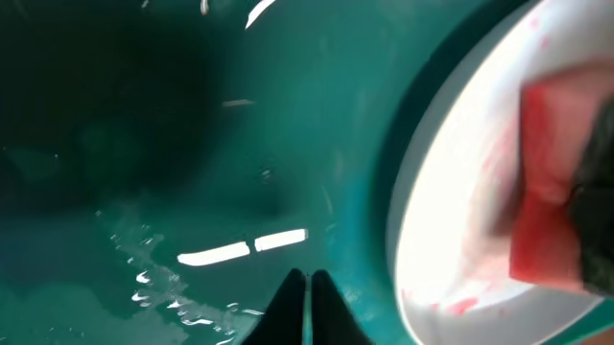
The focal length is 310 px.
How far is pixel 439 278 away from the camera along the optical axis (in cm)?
14.7

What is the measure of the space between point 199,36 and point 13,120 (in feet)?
0.164

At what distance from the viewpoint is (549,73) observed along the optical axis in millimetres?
123

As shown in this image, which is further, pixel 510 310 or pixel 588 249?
pixel 510 310

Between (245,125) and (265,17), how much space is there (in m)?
0.031

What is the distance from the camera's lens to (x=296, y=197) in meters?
0.109

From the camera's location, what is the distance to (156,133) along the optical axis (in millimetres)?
89

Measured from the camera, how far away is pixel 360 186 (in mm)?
115

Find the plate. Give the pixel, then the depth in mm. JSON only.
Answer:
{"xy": [451, 211], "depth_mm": 132}

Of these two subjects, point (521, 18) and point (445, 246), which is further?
point (445, 246)

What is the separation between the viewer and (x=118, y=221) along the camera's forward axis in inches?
3.68

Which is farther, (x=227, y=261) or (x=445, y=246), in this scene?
(x=445, y=246)

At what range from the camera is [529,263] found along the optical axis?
0.442 feet

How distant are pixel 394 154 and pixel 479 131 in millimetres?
37

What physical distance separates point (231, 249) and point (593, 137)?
139 millimetres

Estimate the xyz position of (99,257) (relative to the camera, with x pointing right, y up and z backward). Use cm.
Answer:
(-6.5, -2.6, -9.6)

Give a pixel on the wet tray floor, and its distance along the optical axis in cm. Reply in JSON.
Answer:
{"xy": [192, 144], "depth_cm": 9.3}

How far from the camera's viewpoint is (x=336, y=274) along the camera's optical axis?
128 mm

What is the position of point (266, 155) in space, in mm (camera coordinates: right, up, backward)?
(-14, 6, -100)
